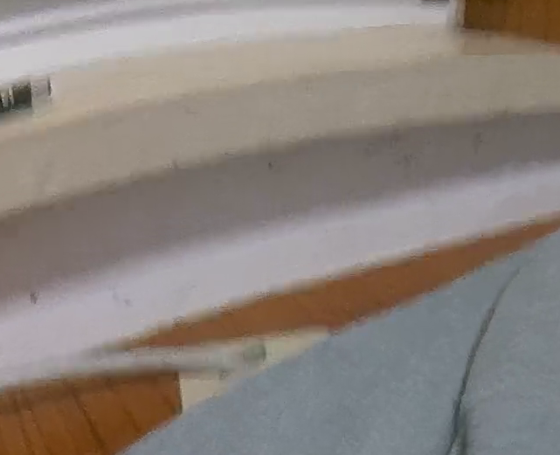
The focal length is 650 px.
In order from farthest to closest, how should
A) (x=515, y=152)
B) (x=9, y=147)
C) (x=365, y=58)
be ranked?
(x=515, y=152)
(x=365, y=58)
(x=9, y=147)

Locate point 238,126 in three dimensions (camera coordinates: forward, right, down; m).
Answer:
(0.241, -0.016, -0.038)

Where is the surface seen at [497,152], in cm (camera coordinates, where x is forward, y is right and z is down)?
(37.5, 12.7, -4.8)

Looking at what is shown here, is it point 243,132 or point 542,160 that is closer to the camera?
point 243,132

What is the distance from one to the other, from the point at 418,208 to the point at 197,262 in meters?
0.13

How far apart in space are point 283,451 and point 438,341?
84 millimetres

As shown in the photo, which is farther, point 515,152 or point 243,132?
point 515,152

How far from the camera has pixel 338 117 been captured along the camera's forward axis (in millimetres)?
263

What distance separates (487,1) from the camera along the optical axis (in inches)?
16.72

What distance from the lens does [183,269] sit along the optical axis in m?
0.30

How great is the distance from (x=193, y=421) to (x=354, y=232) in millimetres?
160

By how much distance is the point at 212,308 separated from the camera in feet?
1.02

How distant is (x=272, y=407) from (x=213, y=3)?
0.799ft

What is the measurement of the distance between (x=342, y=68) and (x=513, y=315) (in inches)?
4.90

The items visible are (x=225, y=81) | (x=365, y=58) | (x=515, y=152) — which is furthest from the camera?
(x=515, y=152)

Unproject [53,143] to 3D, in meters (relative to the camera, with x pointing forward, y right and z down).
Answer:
(0.208, -0.075, -0.030)

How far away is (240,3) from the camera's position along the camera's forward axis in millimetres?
370

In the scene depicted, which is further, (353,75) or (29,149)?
(353,75)

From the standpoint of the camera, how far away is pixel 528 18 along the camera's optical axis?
402mm

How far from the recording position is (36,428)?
0.775 feet

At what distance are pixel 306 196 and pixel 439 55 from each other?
0.09 m

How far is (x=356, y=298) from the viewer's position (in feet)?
1.04

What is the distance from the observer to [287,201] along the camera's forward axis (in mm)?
315
